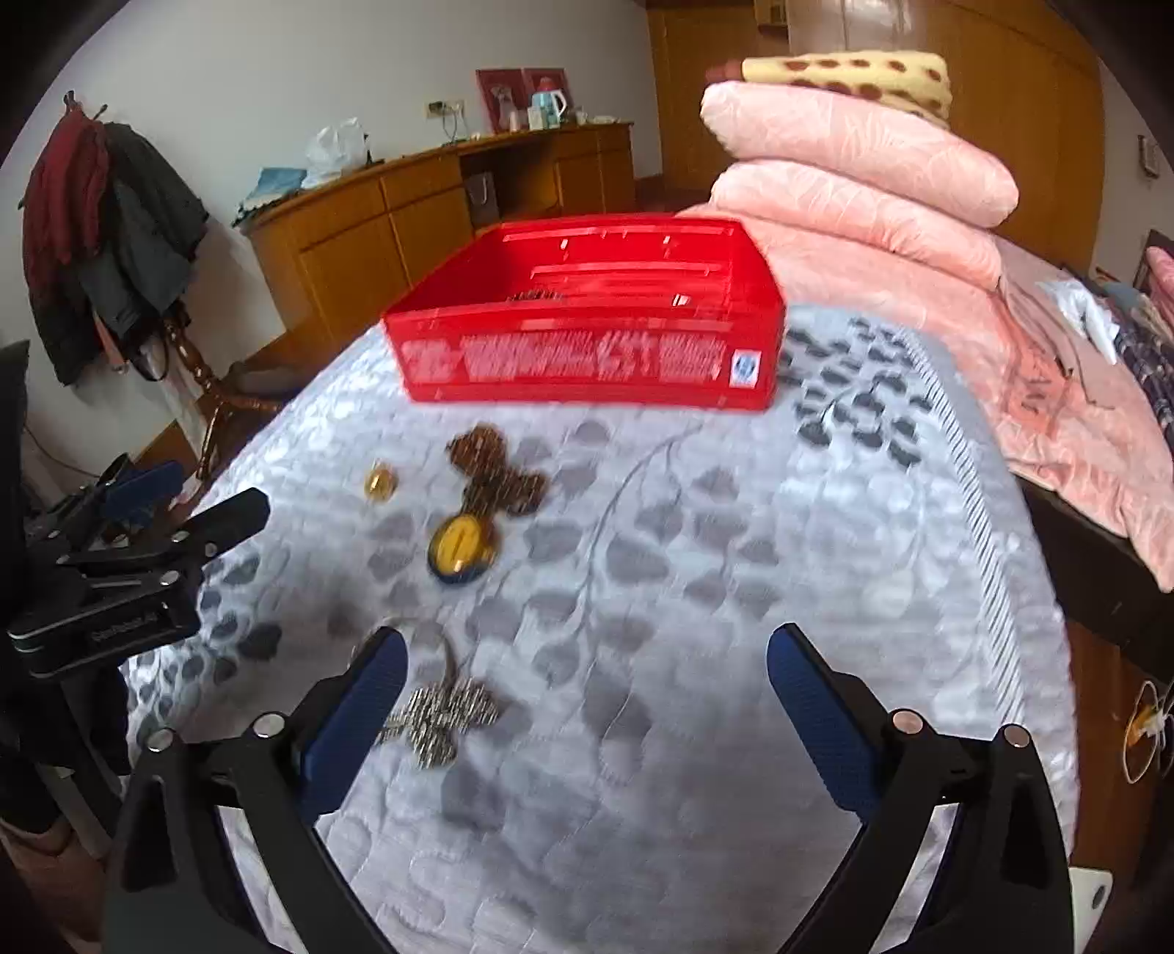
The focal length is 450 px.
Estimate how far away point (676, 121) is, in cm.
280.1
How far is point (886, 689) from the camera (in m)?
0.14
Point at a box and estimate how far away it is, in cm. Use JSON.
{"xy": [596, 310], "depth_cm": 22.1}
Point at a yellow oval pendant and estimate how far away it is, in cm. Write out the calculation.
Position in the image: (462, 548)
Edges: (435, 575), (489, 521)
Span in pixels = sqrt((489 - 435)**2 + (575 - 521)**2) = 76 px
Real span ~ 3.5 cm
Depth = focal length * real span / span in pixels = 450 * 3.5 / 76 = 20.7 cm
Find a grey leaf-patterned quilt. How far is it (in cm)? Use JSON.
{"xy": [642, 800], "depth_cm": 12.6}
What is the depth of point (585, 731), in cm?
14.5
